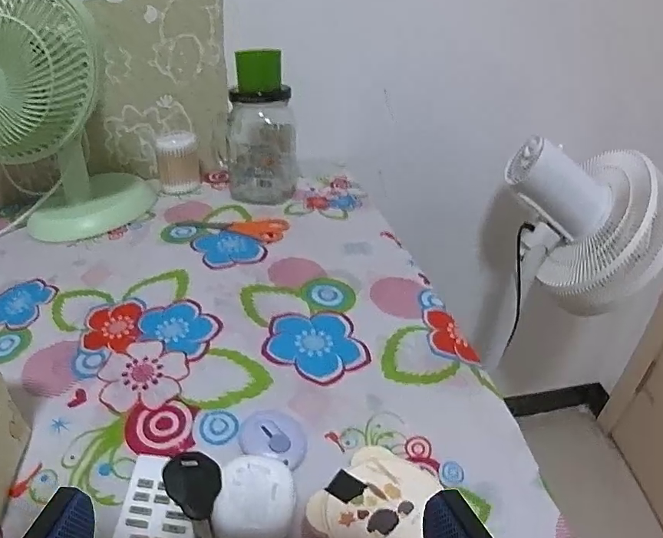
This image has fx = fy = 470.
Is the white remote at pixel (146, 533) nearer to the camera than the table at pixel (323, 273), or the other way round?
The white remote is closer.

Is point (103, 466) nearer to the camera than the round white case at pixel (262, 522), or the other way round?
The round white case at pixel (262, 522) is closer.

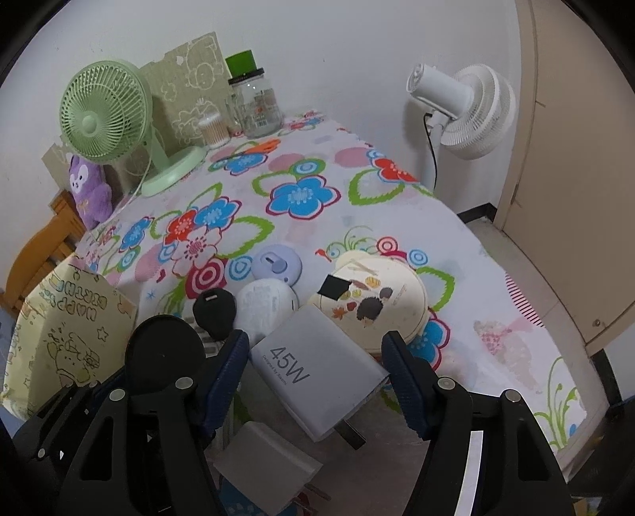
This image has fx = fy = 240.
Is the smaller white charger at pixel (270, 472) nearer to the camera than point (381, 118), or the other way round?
The smaller white charger at pixel (270, 472) is closer.

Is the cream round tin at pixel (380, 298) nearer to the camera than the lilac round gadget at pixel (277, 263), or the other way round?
The cream round tin is closer.

